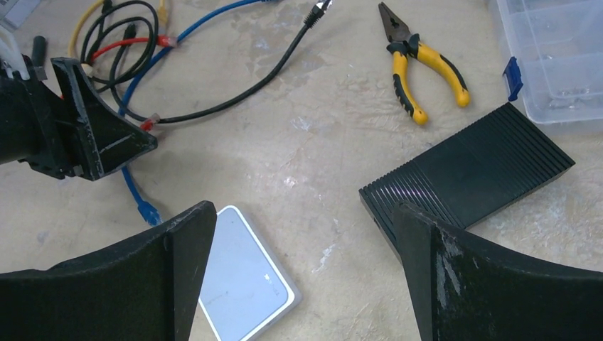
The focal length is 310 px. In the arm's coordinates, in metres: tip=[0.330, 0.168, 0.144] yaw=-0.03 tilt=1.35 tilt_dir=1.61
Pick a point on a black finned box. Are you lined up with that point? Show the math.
Black finned box: pixel (499, 159)
Spot straight below the gripper: (348, 280)
Error right in the picture ≈ 0.126 m
Error up in the picture ≈ 0.074 m
Picture right, in the arm's axes = (cos(yaw), sin(yaw)) = (cos(-0.03), sin(-0.03)) = (1.000, -0.030)
Picture up, in the arm's axes = (-sin(yaw), cos(yaw)) = (0.030, 1.000)
Move = error right · picture right + error up · picture up = 0.126 · (1.000, -0.030) + 0.074 · (0.030, 1.000) = (0.128, 0.070) m
Target = tip + move = (0.330, 0.168) + (0.128, 0.070) = (0.458, 0.238) m
Distance to move = √(0.128² + 0.070²) = 0.146 m
Lined up (within 0.02 m)? 0.146 ≥ 0.02, so no
